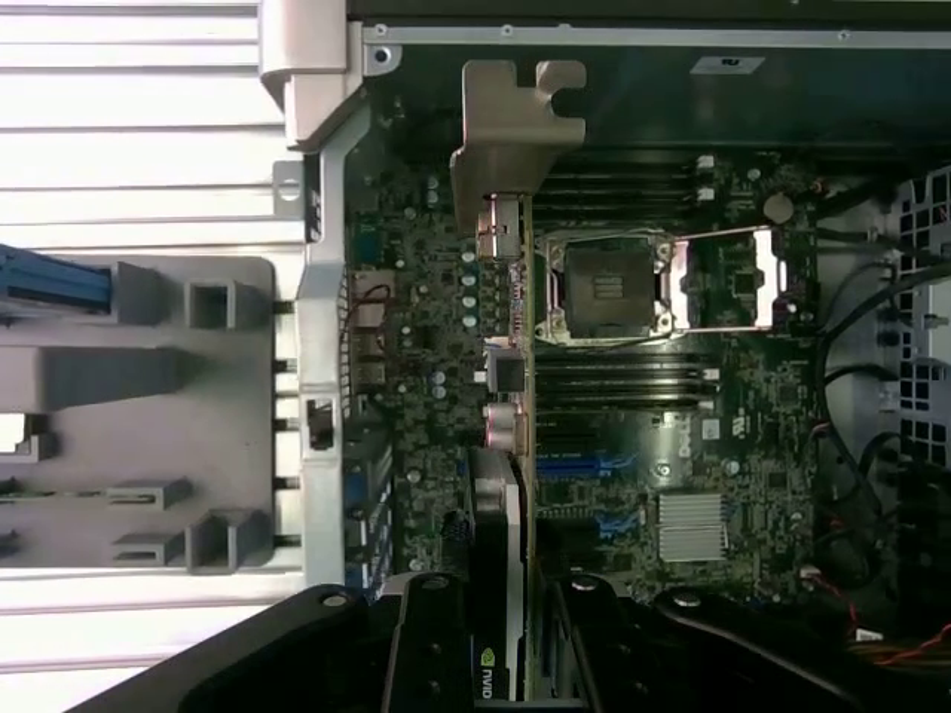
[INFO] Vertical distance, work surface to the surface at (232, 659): 31.7 cm
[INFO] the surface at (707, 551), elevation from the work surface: 1.7 cm
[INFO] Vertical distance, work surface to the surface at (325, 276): 15.9 cm
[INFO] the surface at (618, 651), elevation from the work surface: 31.6 cm
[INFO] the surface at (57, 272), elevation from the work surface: 8.8 cm
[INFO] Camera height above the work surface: 39.8 cm
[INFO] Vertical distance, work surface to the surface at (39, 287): 10.0 cm
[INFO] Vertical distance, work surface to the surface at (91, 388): 10.6 cm
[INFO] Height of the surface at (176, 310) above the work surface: 0.0 cm
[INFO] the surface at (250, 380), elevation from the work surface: 0.0 cm
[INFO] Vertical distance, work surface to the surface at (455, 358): 1.7 cm
